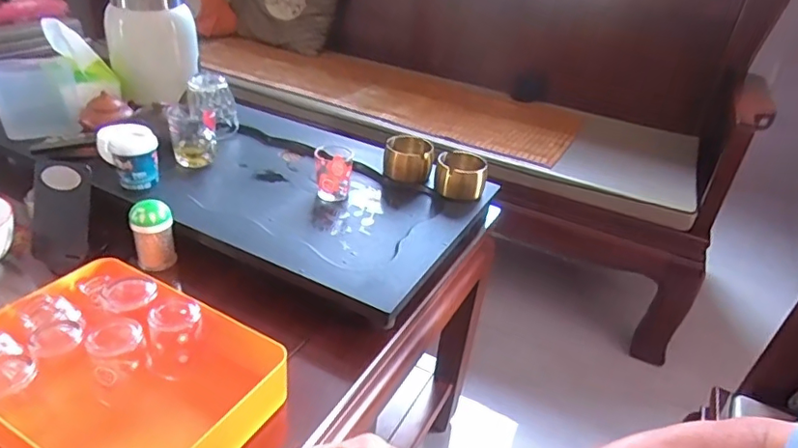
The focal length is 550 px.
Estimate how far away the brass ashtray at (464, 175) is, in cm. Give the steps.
Edge pixels: (434, 173), (487, 173)
Actual span ~ 8.2 cm
Span in pixels = 487 - 434 = 53 px
Distance = focal length * actual span / span in pixels = 550 * 8.2 / 53 = 85.1 cm
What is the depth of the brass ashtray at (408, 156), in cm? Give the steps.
Edge pixels: (383, 159), (434, 159)
Actual span ~ 8.2 cm
Span in pixels = 434 - 383 = 51 px
Distance = focal length * actual span / span in pixels = 550 * 8.2 / 51 = 88.4 cm
